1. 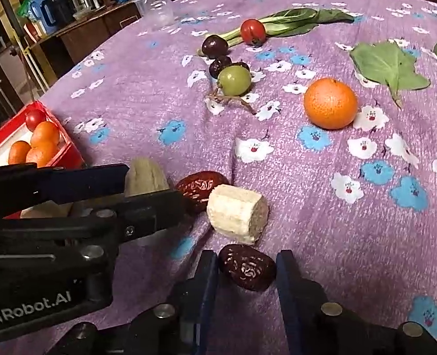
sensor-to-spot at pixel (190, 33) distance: 38.0 centimeters.
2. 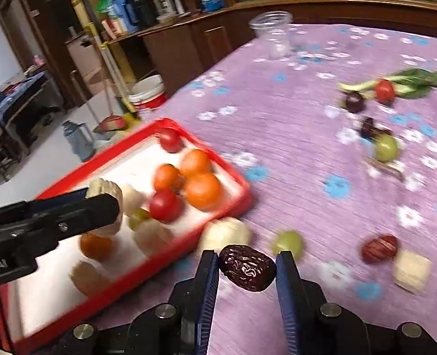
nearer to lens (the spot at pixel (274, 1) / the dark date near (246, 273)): The dark date near (246, 273).
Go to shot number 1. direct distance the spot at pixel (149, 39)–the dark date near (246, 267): 42.9 centimeters.
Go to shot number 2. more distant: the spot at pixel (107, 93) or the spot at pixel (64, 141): The spot at pixel (64, 141).
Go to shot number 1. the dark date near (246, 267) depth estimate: 11.4 centimeters.
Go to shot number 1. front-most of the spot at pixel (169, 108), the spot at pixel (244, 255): The spot at pixel (244, 255).
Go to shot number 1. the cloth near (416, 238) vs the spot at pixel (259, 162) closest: The cloth near (416, 238).
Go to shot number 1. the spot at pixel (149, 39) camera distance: 41.7 centimeters.
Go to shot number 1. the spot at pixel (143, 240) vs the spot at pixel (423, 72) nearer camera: The spot at pixel (143, 240).
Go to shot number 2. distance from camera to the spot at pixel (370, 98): 31.7 centimeters.
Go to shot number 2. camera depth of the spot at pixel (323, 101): 33.2 centimeters.
